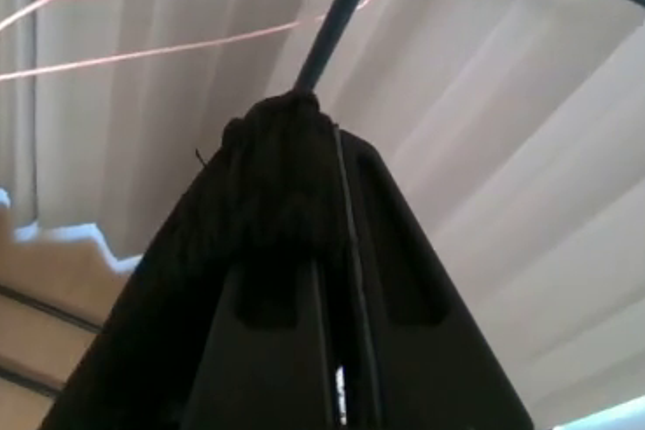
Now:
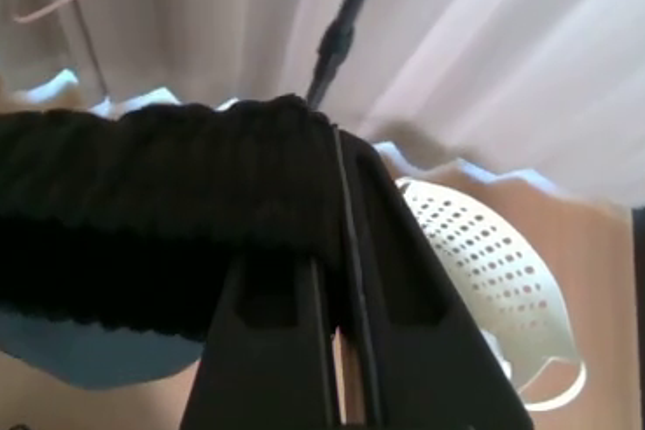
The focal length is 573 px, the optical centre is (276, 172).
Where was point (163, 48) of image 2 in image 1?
[105, 173]
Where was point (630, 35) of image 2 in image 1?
[524, 248]
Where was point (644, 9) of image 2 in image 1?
[535, 226]
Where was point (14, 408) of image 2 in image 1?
out of view
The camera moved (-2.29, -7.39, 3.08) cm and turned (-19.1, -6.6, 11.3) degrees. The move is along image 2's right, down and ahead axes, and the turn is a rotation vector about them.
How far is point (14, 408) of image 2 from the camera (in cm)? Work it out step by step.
In image 1: out of view, so can't triangulate
Depth ≈ 116.7 cm
